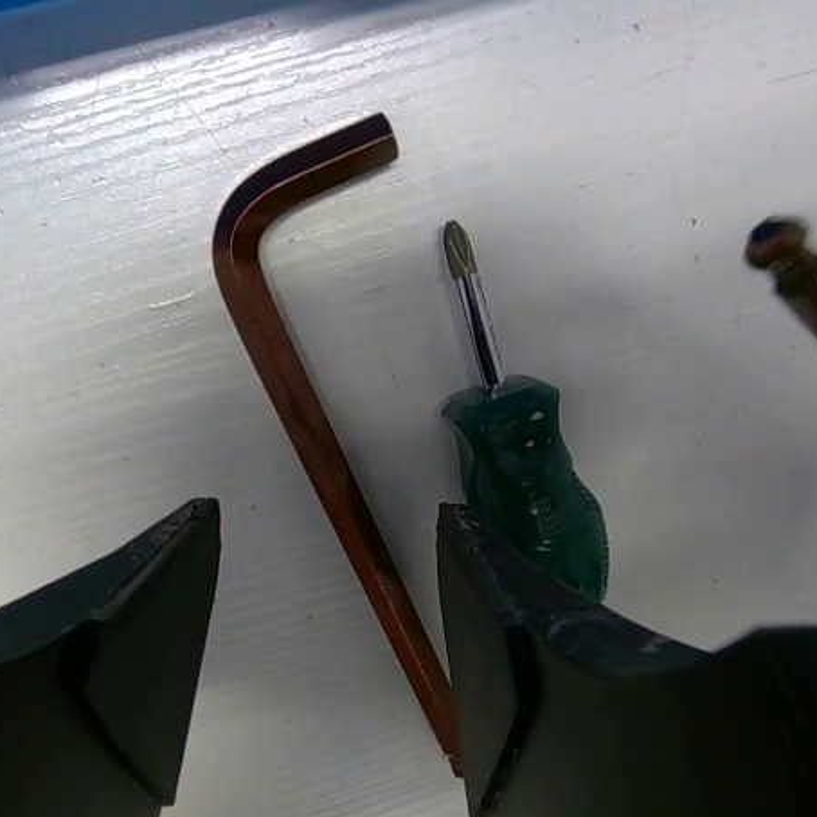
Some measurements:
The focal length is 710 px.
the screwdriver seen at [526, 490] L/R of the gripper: right
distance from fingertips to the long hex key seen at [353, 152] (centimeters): 7.8
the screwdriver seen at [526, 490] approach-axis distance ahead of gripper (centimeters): 1.0
